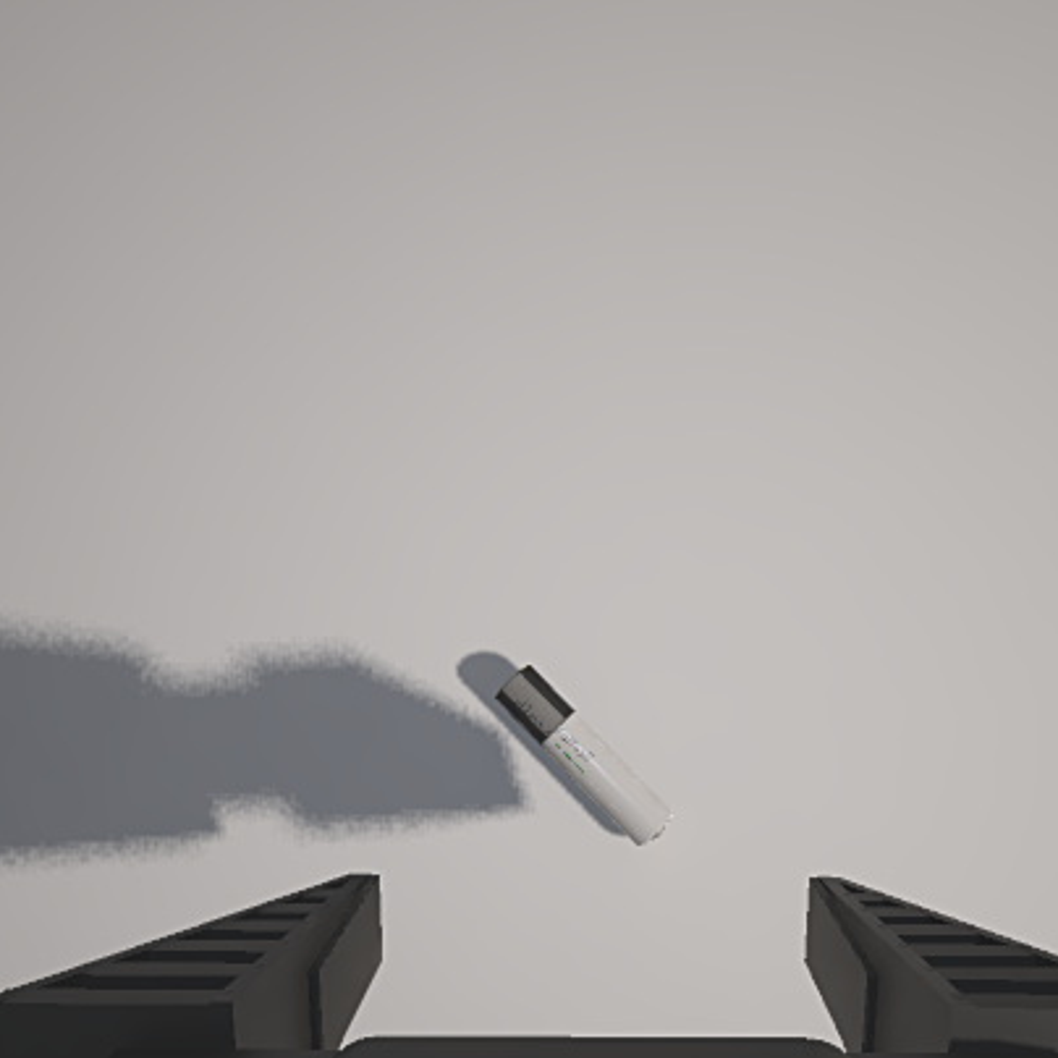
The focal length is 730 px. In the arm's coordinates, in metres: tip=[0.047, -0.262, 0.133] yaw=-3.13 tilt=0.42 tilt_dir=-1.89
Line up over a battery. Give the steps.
Battery: at (585, 755)
Going straight down, the gripper lands at: (566, 891)
Error right in the image ~ 0.002 m
Error up in the image ~ 0.028 m
Image right, in the arm's axes = (cos(yaw), sin(yaw)) = (cos(-3.13), sin(-3.13)) = (-1.000, -0.012)
Image up, in the arm's axes = (-sin(yaw), cos(yaw)) = (0.012, -1.000)
Move = error right * image right + error up * image up = 0.002 * (-1.000, -0.012) + 0.028 * (0.012, -1.000) = (-0.002, -0.028) m
Target = tip + move = (0.047, -0.262) + (-0.002, -0.028) = (0.045, -0.290) m
Length of the move = sqrt((-0.002)**2 + (-0.028)**2) = 0.028 m
Already lined up (within 0.02 m)? 0.028 >= 0.02, so no
